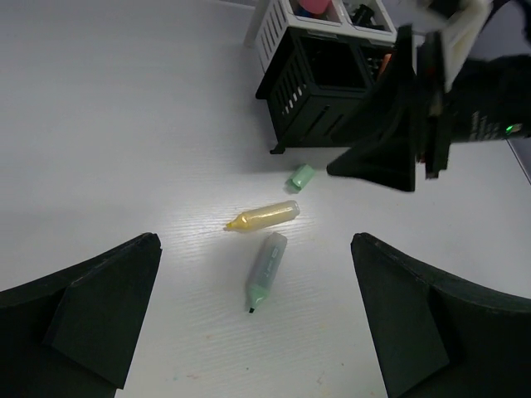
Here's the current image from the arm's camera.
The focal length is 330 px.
**which way do i move the gripper sideways to get away from the small green cap at (304, 173)?
[A] left
[B] right**
A

**If the goal is to move the gripper toward the pale green marker at (271, 252), is the correct sideways direction left or right?
[A] left
[B] right**
B

**Does 0.3 metres of forward motion undershoot the pale green marker at (271, 252), in terms of where the gripper's fingertips end up?
[A] No
[B] Yes**
A

